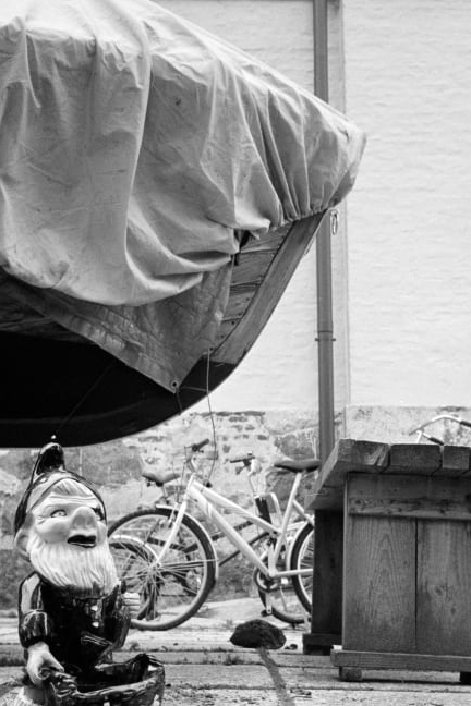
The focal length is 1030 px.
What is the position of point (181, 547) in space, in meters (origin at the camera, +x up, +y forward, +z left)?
(-1.25, 6.60, 0.35)

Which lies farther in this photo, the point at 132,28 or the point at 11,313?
the point at 11,313

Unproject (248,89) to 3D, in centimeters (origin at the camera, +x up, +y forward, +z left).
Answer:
(53, 211, -3)

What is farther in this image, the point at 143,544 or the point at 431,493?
the point at 143,544

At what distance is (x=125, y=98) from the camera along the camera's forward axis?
1.86 m

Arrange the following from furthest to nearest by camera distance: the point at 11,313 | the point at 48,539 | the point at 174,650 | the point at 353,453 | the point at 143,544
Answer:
the point at 143,544 > the point at 174,650 > the point at 353,453 > the point at 11,313 > the point at 48,539

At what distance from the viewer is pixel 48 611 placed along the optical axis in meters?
1.79

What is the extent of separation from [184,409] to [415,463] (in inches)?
34.6

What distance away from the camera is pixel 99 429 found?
3306 mm

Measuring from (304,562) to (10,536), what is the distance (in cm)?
229

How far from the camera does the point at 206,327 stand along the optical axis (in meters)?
2.40

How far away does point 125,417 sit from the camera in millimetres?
3171

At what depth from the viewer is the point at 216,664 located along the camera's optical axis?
3957 millimetres

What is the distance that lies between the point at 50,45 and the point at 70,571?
91cm

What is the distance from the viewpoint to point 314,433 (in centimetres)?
759

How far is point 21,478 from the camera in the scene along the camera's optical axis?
762 centimetres

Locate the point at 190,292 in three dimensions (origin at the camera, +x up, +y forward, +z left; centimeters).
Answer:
(14, 233, 10)

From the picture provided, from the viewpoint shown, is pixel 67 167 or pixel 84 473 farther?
pixel 84 473

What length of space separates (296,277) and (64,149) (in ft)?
19.9

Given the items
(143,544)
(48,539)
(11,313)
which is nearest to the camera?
(48,539)

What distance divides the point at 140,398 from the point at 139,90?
4.30ft

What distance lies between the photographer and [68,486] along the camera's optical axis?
6.21 ft

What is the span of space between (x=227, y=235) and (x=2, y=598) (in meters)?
5.86
